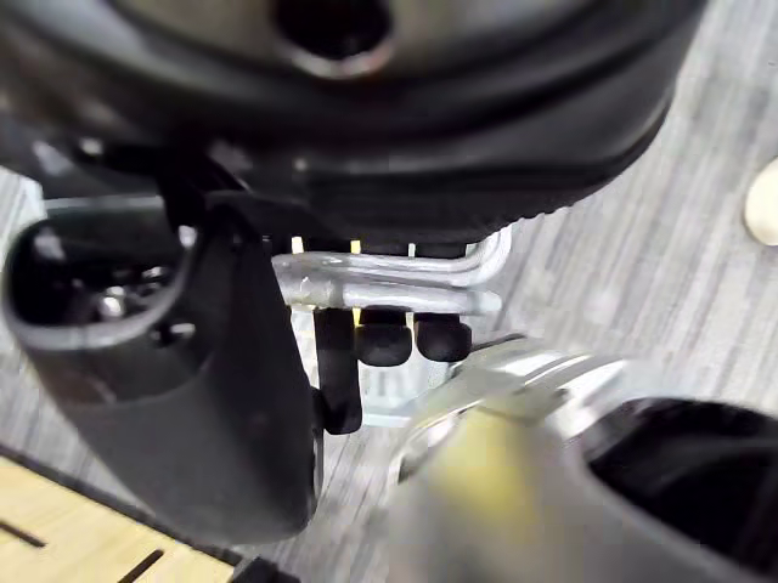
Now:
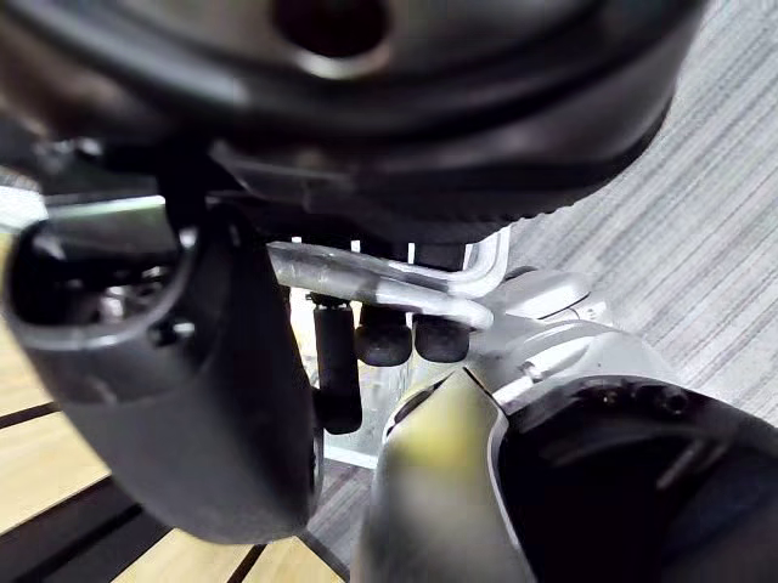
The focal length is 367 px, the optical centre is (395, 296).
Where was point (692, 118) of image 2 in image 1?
hidden
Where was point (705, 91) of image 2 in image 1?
hidden
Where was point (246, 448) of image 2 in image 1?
on the gripper
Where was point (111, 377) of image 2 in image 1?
on the gripper
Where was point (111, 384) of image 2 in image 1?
on the gripper
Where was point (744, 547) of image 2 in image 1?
out of view
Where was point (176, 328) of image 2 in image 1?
on the gripper
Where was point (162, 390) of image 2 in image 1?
on the gripper
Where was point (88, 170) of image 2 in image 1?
on the gripper
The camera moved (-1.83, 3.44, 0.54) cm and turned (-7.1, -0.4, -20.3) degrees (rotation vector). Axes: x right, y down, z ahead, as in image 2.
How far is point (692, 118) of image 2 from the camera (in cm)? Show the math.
In image 1: hidden, so can't triangulate
Estimated depth ≈ 56.0 cm
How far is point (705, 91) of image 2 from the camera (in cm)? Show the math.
In image 1: hidden, so can't triangulate
Estimated depth ≈ 55.5 cm
